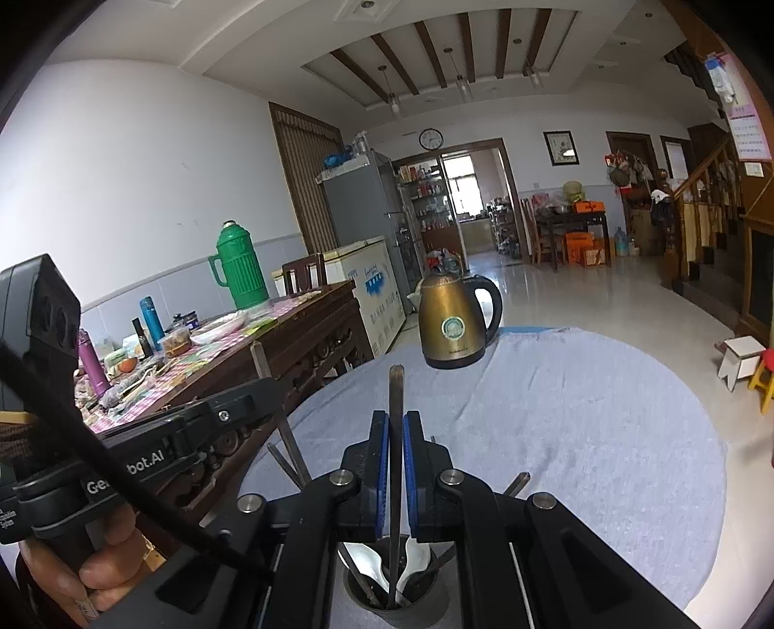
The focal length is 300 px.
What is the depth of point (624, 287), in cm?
238.0
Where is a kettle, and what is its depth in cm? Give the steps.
Position in the image: (455, 335)
Opposite edges: (458, 366), (461, 277)
Apparent size = sqrt((461 - 458)^2 + (366 - 277)^2) = 89 px
Real size ≈ 20.6 cm
Depth = focal length * real size / apparent size = 300 * 20.6 / 89 = 69.4 cm
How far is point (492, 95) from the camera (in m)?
3.098
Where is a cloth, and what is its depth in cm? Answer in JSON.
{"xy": [605, 428], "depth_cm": 36.5}
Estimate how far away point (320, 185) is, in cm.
283.2
